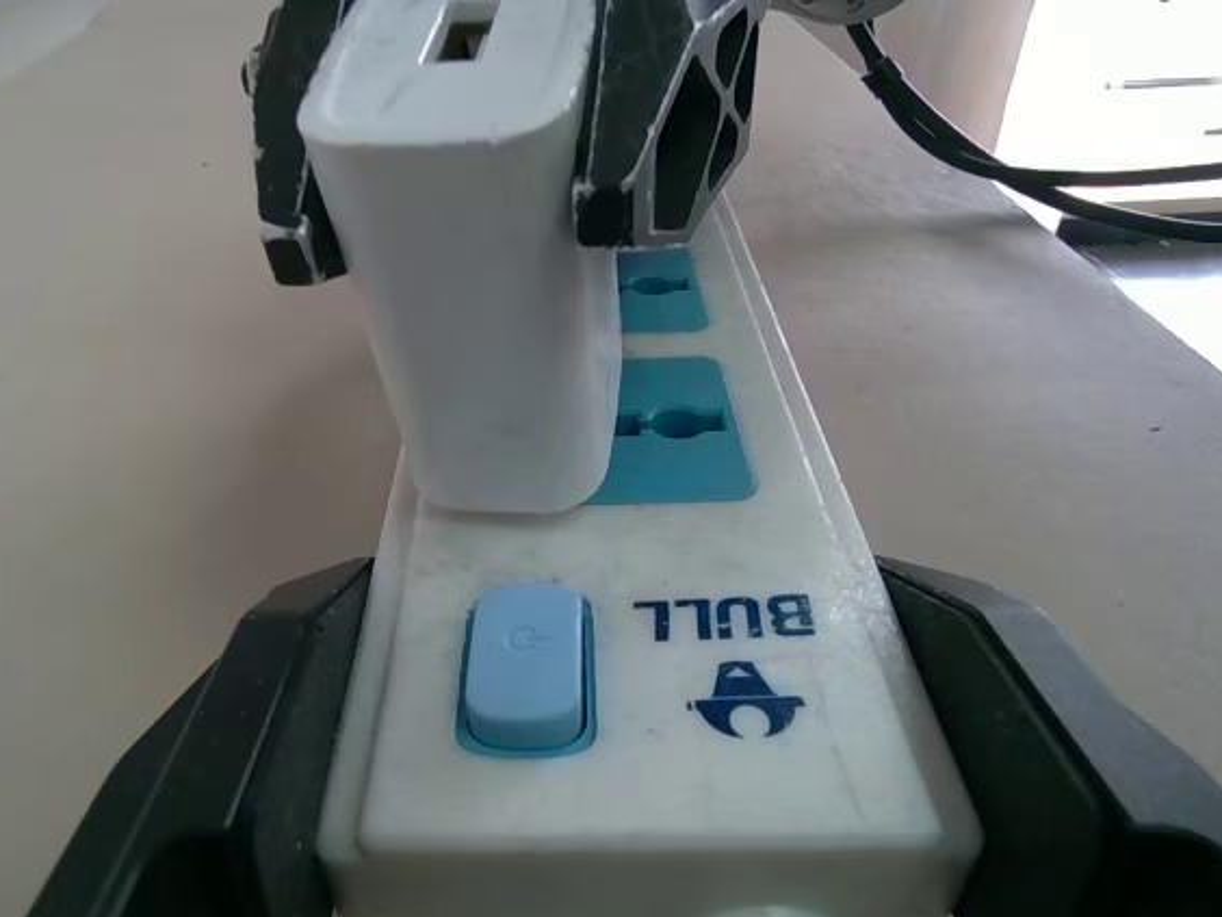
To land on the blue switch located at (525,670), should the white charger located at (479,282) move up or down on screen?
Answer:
down
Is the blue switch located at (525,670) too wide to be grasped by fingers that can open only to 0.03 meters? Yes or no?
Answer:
no
